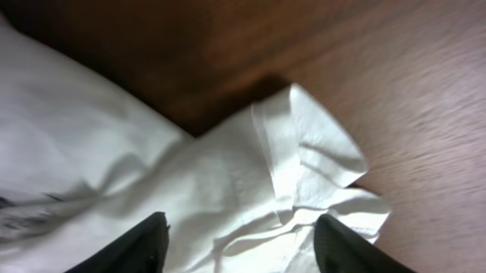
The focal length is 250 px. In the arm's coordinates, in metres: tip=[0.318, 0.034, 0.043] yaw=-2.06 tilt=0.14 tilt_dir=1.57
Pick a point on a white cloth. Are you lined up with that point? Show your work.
White cloth: pixel (244, 186)
Going straight down, the gripper lands at: (251, 161)
Error right in the picture ≈ -0.004 m
Error up in the picture ≈ -0.016 m
Picture right, in the arm's axes = (cos(yaw), sin(yaw)) = (cos(-2.06), sin(-2.06)) = (-0.470, -0.883)
Picture up, in the arm's axes = (-sin(yaw), cos(yaw)) = (0.883, -0.470)
Move = error right · picture right + error up · picture up = -0.004 · (-0.470, -0.883) + (-0.016) · (0.883, -0.470) = (-0.012, 0.011) m
Goal = tip + move = (0.318, 0.034) + (-0.012, 0.011) = (0.306, 0.045) m
Length of the move = √((-0.012)² + 0.011²) = 0.016 m
Lined up (within 0.02 m)? 0.016 < 0.02, so yes
